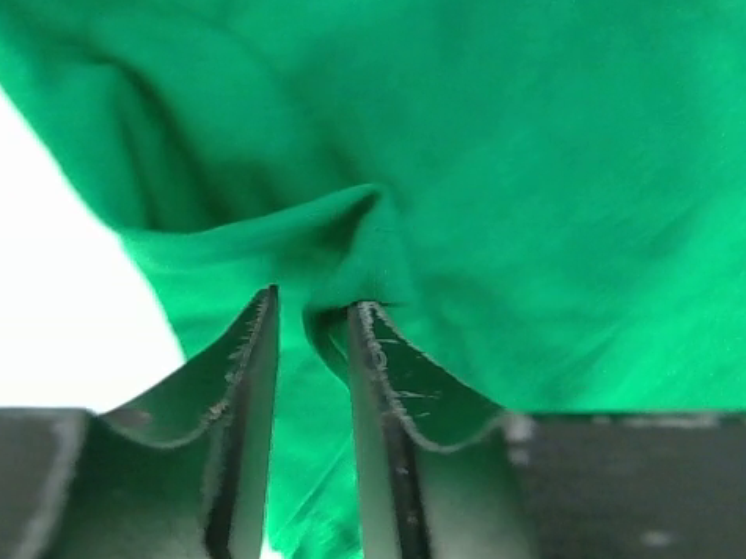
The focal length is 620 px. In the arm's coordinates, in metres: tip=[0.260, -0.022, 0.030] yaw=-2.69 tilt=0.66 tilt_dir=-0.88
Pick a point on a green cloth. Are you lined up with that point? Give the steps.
Green cloth: at (492, 91)
Where the gripper would land if lowered vertically: (314, 295)
Offset right in the picture ≈ 0.042 m
Offset up in the picture ≈ 0.050 m
Picture right, in the arm's axes = (cos(yaw), sin(yaw)) = (cos(-2.69), sin(-2.69)) = (-0.900, -0.436)
Picture up, in the arm's axes = (-sin(yaw), cos(yaw)) = (0.436, -0.900)
Move = offset right × picture right + offset up × picture up = 0.042 × (-0.900, -0.436) + 0.050 × (0.436, -0.900) = (-0.016, -0.063) m
Target = tip + move = (0.260, -0.022) + (-0.016, -0.063) = (0.244, -0.085) m
Distance to move = √((-0.016)² + (-0.063)²) = 0.065 m
Lined up (within 0.02 m)? 0.065 ≥ 0.02, so no
